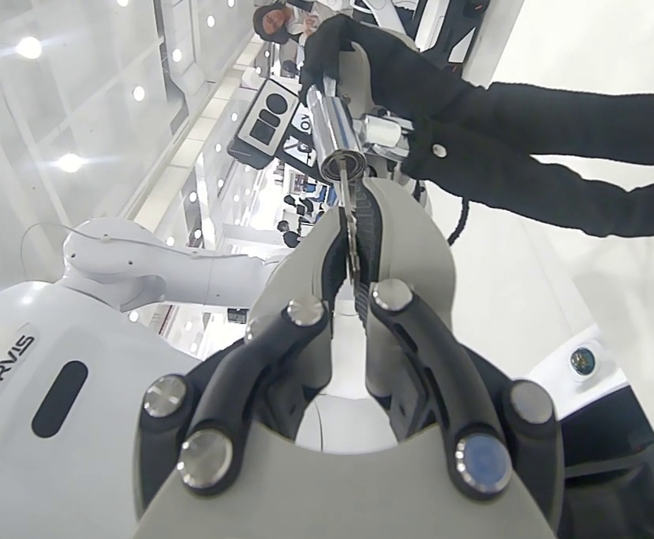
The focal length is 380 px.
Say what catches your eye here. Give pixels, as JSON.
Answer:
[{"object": "thin key", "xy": [348, 201]}]

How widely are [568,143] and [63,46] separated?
15.385 ft

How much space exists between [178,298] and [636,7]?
657 mm

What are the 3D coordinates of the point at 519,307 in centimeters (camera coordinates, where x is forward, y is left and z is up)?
(147.9, -76.0, -14.7)

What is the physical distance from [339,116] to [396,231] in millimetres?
67

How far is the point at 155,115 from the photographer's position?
4807 millimetres

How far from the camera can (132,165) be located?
466.3 cm

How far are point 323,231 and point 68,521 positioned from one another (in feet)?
1.256

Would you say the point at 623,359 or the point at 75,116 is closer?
the point at 623,359

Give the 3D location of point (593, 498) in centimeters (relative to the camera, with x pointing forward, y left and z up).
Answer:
(67.6, -46.2, -39.8)

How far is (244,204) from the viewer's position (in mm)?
5550

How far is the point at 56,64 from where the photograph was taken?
10.973 ft

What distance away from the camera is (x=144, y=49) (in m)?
4.271

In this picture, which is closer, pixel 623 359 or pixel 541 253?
pixel 623 359

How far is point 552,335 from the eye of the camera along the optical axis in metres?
1.271

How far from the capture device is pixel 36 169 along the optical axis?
350.4 cm

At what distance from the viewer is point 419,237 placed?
100mm

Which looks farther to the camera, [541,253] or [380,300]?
[541,253]
